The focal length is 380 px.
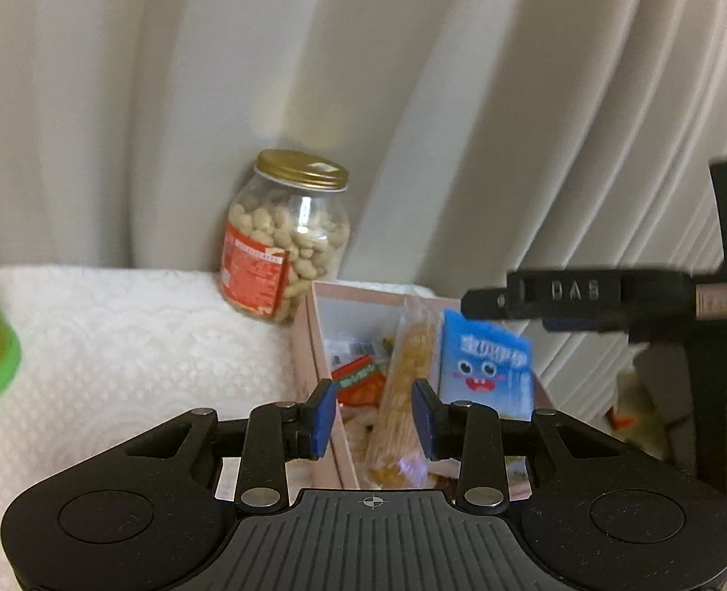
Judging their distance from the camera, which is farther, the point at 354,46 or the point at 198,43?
the point at 354,46

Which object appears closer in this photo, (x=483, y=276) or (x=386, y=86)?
(x=386, y=86)

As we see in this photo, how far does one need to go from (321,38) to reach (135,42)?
16.7 cm

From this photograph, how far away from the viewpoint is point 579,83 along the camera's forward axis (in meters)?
0.29

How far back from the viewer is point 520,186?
14.90 inches

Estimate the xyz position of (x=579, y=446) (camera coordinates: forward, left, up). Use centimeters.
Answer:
(7.4, -5.1, -3.6)

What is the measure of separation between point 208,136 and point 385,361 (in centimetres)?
25.1

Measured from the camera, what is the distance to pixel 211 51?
0.789 feet

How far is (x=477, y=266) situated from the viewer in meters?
0.45

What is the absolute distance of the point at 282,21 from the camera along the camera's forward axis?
254mm

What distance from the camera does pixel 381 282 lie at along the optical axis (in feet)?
1.58

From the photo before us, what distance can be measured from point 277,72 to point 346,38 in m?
0.07

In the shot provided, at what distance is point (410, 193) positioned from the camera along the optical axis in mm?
405

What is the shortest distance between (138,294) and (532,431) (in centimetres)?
34.5

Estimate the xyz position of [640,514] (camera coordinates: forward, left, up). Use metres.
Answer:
(0.045, -0.048, -0.039)

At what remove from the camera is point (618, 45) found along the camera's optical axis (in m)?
0.26

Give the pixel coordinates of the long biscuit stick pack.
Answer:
(406, 382)

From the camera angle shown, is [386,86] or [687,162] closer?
[386,86]
